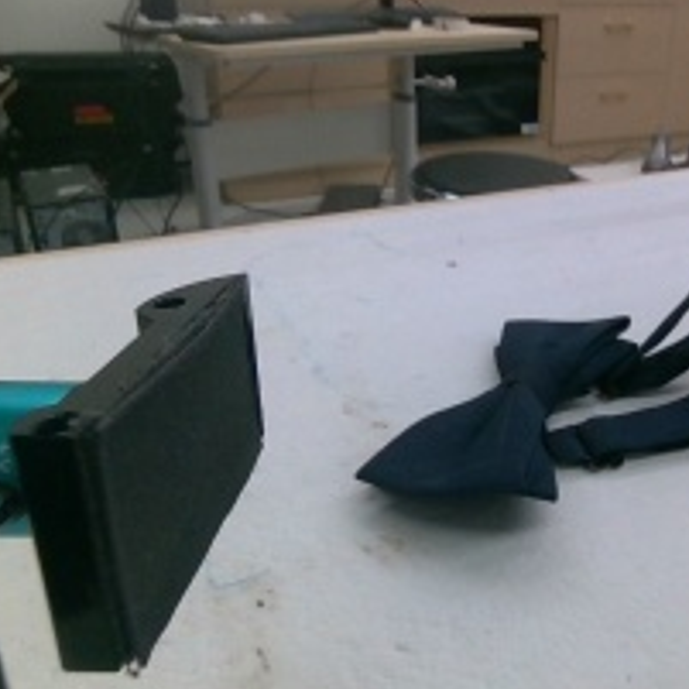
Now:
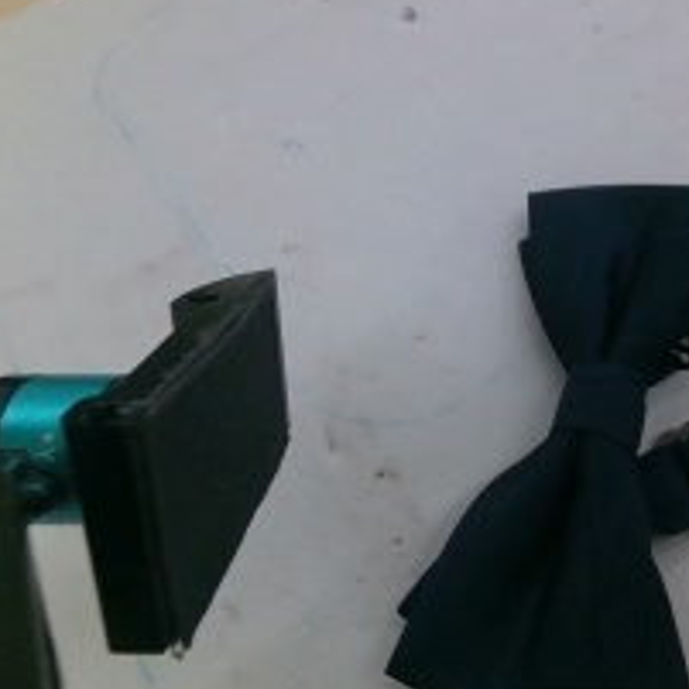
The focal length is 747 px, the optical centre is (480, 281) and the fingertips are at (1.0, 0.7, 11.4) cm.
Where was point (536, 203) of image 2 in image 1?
[508, 326]
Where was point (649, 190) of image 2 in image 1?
[580, 323]
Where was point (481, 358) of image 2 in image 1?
[457, 389]
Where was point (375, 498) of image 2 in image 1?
[368, 433]
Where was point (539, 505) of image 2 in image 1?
[480, 410]
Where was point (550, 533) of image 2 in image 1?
[481, 426]
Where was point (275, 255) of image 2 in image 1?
[336, 337]
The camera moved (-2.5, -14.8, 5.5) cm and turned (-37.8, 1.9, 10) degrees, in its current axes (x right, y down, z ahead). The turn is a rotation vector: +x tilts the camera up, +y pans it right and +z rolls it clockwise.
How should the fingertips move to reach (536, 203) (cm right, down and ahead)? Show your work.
Same point in image 1: (508, 326)
Lens distortion: small
With the camera's turn undone = (508, 326) rotated by (37.8, -1.9, -10) degrees = (444, -231)
Disparity in y = -231 - 203 = -434 px
Pixels from centre = -231 - 281 = -512 px
Depth = (focal length * move down - pixels from centre * move ahead) / disparity = (747 * (-14.8) - (-512) * 5.5) / (-434) = (-11055.6 - (-2816)) / (-434) = -8239.6 / (-434) = 19.0 cm
Right of the camera = (x - centre x) * depth / focal length = (536 - 480) * 19.0 / 747 = 1.4 cm
Down from the camera = (y - centre y) * depth / focal length = (203 - 281) * 19.0 / 747 = -2.0 cm
Offset = (right, down, depth) - fingertips = (1.4, -2.0, 19.0) - (1.0, 0.7, 11.4) = (0.4, -2.7, 7.6) cm
If I closed now, would that point be between the fingertips? no
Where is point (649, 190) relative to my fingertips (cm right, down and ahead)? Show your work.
Same point in image 1: (580, 323)
Lens distortion: small
With the camera's turn undone = (580, 323) rotated by (37.8, -1.9, -10) degrees = (529, -252)
Disparity in y = -252 - 190 = -442 px
Pixels from centre = -252 - 281 = -533 px
Depth = (focal length * move down - pixels from centre * move ahead) / disparity = (747 * (-14.8) - (-533) * 5.5) / (-442) = (-11055.6 - (-2931.5)) / (-442) = -8124.1 / (-442) = 18.4 cm
Right of the camera = (x - centre x) * depth / focal length = (649 - 480) * 18.4 / 747 = 4.2 cm
Down from the camera = (y - centre y) * depth / focal length = (190 - 281) * 18.4 / 747 = -2.2 cm
Offset = (right, down, depth) - fingertips = (4.2, -2.2, 18.4) - (1.0, 0.7, 11.4) = (3.2, -2.9, 7.0) cm
If I closed now, would that point be between the fingertips? no
